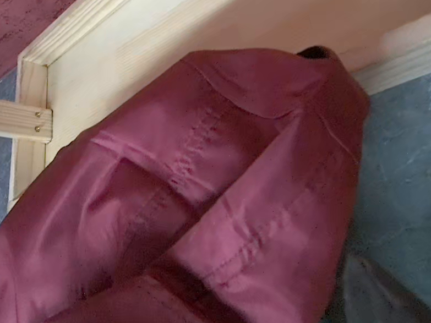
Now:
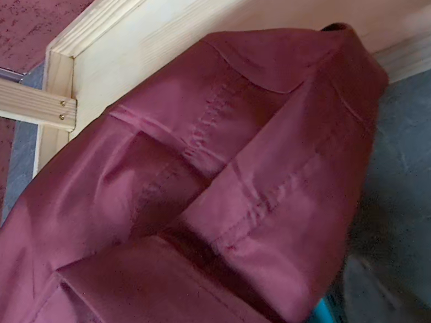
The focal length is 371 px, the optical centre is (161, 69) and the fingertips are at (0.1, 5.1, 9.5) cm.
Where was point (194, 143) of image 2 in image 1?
[180, 171]
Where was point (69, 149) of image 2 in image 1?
[48, 176]
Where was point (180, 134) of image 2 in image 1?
[165, 160]
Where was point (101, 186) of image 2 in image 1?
[85, 217]
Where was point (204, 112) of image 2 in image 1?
[189, 138]
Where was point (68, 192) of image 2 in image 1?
[50, 224]
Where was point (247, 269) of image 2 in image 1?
[240, 306]
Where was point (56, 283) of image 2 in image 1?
out of view
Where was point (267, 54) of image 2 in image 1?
[251, 76]
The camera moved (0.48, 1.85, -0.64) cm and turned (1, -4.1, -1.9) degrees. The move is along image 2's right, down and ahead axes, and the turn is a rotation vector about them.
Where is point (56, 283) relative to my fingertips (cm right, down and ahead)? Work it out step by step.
In image 1: out of view, so can't triangulate
Depth ≈ 17.4 cm
Right of the camera ≈ -4.9 cm
Down from the camera ≈ 9.3 cm
From the fingertips = (right, down, depth) - fingertips = (-4.9, 9.3, 17.4) - (0.1, 5.1, 9.5) = (-5.0, 4.2, 7.9) cm
Between the fingers? no
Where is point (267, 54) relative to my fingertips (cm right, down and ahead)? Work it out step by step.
In image 1: (251, 76)
Lens distortion: small
Corrected for the turn = (251, 76) rotated by (-1, 4.1, 1.9) degrees = (279, 86)
Shift in y = 86 - 54 = 32 px
Pixels from centre = 86 - 69 = 17 px
Depth = (focal length · move down - pixels from centre · move ahead) / shift = (371 · 1.85 - 17 · (-0.64)) / 32 = (686.35 - (-10.88)) / 32 = 697.23 / 32 = 21.8 cm
Right of the camera = (x - centre x) · depth / focal length = (267 - 161) · 21.8 / 371 = 6.2 cm
Down from the camera = (y - centre y) · depth / focal length = (54 - 69) · 21.8 / 371 = -0.9 cm
From the fingertips = (right, down, depth) - fingertips = (6.2, -0.9, 21.8) - (0.1, 5.1, 9.5) = (6.1, -6.0, 12.3) cm
Between the fingers? no
